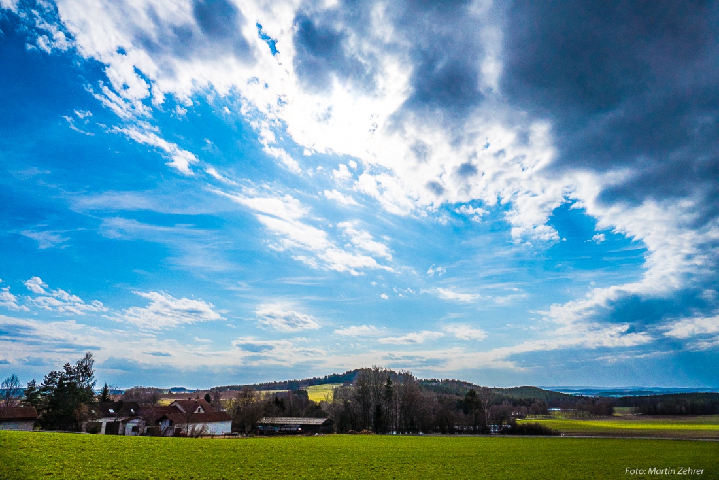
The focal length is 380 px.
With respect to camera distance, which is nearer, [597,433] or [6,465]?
[6,465]

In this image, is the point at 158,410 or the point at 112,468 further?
the point at 158,410

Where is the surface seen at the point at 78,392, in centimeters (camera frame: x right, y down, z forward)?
(-4849, 2625, 6644)

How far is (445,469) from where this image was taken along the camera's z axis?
29812mm

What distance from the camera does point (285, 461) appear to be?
3127 cm

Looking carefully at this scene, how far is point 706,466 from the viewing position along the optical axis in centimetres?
2972

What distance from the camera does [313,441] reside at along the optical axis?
53.6m

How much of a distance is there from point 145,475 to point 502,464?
1068 inches

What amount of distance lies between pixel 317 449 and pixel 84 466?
2306 centimetres

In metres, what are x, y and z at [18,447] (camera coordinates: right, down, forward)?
(-23.90, 14.55, 26.97)

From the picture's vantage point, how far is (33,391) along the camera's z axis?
67.8 metres

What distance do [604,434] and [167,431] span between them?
78316mm

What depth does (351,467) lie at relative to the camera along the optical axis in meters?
29.8

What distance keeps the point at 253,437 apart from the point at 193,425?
38.9 feet

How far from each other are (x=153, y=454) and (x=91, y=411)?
2306 inches

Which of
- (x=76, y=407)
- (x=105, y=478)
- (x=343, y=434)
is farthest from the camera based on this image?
(x=343, y=434)

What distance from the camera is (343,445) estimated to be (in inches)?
1902

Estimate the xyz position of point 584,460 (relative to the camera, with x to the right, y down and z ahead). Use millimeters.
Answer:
(19884, 19537, 34062)

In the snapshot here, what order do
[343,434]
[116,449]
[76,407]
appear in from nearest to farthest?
[116,449]
[76,407]
[343,434]

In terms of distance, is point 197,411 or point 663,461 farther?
point 197,411

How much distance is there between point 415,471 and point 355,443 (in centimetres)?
2651

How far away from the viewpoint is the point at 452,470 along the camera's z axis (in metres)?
29.2

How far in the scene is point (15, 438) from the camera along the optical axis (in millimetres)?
30469
